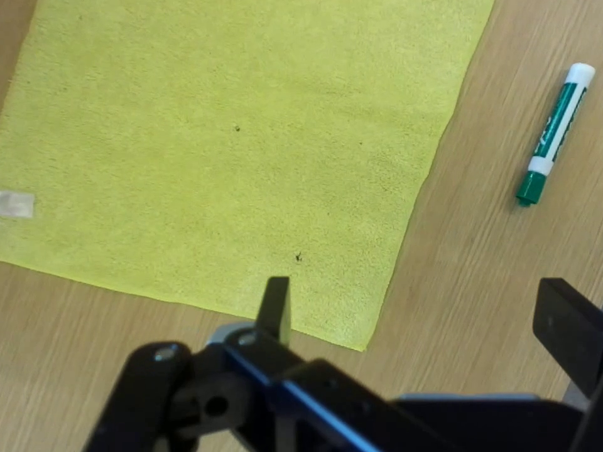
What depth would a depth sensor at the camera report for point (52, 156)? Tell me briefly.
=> Roughly 351 millimetres.
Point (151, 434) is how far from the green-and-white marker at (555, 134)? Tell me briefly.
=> Around 372 millimetres, point to point.
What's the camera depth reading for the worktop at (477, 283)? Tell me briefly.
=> The worktop at (477, 283) sits about 375 millimetres away.
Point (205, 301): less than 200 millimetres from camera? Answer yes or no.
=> no
